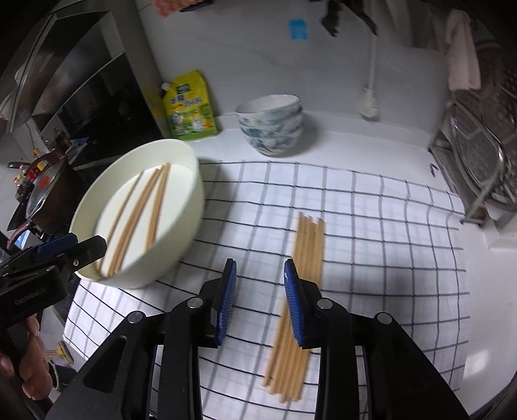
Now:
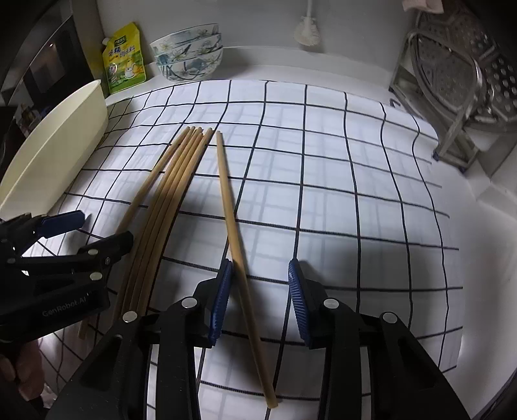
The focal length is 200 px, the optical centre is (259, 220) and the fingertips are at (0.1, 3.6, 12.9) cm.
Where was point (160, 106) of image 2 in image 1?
[260, 182]
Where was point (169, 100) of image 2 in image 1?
[269, 178]
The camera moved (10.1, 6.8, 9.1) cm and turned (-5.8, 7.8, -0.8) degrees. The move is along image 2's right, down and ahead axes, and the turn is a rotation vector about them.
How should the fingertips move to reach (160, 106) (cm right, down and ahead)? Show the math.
Match in image 1: (260, 182)
Lens distortion: too large to triangulate
Depth ≈ 22.4 cm
Right of the camera ≈ -14.3 cm
Down from the camera ≈ -16.4 cm
Offset = (right, down, depth) - fingertips = (-14.3, -16.4, 22.4) - (0.1, 3.6, 12.9) = (-14.4, -20.0, 9.5) cm
Would closing now pinch that exact spot? no
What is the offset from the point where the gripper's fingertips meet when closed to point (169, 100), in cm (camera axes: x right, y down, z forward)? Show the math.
Match in image 1: (269, 178)
Lens distortion: too large to triangulate
Depth ≈ 22.5 cm
Right of the camera ≈ -12.8 cm
Down from the camera ≈ -17.1 cm
Offset = (right, down, depth) - fingertips = (-12.8, -17.1, 22.5) - (0.1, 3.6, 12.9) = (-12.9, -20.7, 9.6) cm
Would closing now pinch that exact spot? no
